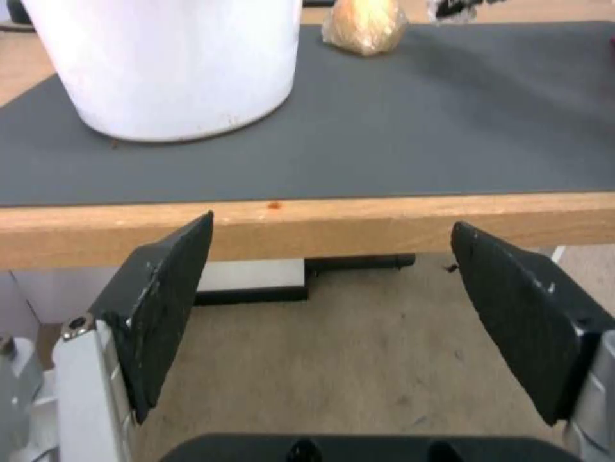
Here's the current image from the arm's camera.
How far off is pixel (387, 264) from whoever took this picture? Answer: Roughly 128.1 cm
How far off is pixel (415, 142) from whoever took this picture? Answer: Roughly 22.5 cm
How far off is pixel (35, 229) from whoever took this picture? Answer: Roughly 17.0 cm
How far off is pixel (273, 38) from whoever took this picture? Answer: Roughly 21.9 cm
